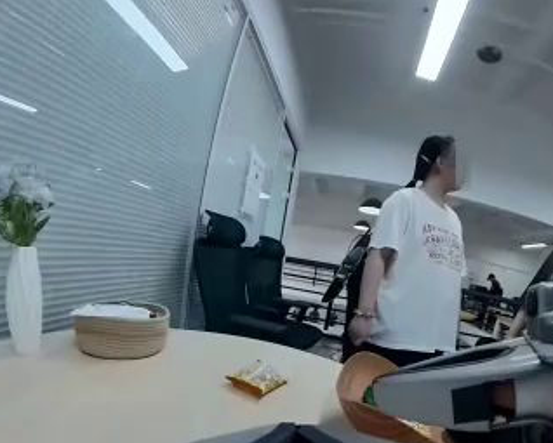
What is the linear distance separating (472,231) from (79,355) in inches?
188.68

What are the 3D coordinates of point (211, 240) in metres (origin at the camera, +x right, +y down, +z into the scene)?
(-0.331, 0.090, 1.332)

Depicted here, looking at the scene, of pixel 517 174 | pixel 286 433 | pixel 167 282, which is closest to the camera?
pixel 286 433

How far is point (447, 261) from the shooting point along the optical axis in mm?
984

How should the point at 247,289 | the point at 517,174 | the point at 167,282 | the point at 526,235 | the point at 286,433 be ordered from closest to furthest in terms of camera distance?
1. the point at 286,433
2. the point at 167,282
3. the point at 247,289
4. the point at 517,174
5. the point at 526,235

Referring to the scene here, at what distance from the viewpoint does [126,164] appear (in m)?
0.867

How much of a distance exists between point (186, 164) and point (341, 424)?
1194 mm

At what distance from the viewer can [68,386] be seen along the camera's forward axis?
0.307 m

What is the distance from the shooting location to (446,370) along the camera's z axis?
106 millimetres

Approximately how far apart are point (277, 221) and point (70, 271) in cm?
263.9

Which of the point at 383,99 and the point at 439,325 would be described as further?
the point at 383,99

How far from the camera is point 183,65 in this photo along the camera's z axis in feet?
3.543

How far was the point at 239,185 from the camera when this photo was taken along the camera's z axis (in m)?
1.830

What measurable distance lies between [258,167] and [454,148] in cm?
140.8

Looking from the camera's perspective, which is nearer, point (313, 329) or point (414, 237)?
point (414, 237)

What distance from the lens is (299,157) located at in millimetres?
3637

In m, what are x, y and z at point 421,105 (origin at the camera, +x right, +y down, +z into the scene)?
(1.817, -1.597, 3.186)

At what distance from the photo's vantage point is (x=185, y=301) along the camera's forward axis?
1293 millimetres

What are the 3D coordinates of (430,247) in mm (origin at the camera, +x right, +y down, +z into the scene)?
(629, 81, 987)

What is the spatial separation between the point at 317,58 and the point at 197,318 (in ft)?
10.938

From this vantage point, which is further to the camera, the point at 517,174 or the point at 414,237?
the point at 517,174

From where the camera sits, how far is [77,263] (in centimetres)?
68.8

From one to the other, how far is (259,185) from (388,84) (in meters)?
2.450
